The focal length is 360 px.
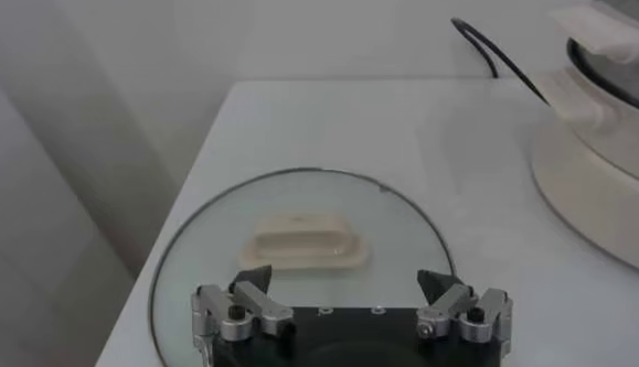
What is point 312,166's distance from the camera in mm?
460

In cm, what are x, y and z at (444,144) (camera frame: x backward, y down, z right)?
(-48.1, -5.1, 16.6)

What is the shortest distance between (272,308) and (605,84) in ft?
1.072

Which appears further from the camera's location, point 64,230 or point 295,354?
point 64,230

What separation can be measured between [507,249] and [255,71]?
471 millimetres

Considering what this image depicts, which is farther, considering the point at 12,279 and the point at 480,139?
the point at 12,279

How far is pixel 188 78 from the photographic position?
0.633 meters

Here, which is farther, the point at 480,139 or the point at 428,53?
the point at 428,53

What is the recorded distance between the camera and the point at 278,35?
57.9 centimetres

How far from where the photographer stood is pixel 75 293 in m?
0.650

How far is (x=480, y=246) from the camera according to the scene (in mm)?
362

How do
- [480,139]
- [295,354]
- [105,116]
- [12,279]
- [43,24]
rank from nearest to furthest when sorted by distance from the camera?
[295,354]
[480,139]
[12,279]
[43,24]
[105,116]

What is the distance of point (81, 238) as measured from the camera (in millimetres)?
664

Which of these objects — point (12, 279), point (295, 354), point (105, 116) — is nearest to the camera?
point (295, 354)

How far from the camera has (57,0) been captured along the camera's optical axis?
558 mm

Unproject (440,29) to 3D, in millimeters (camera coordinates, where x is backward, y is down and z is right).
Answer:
(-560, -239, 188)

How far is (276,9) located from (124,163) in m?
0.457

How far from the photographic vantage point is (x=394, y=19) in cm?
55.3

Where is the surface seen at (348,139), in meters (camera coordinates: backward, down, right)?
(-0.497, -0.060, 0.039)

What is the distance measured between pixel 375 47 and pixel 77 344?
738mm

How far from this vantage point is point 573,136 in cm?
34.7

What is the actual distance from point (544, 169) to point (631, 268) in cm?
12.4

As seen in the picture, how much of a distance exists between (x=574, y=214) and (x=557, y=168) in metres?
0.050
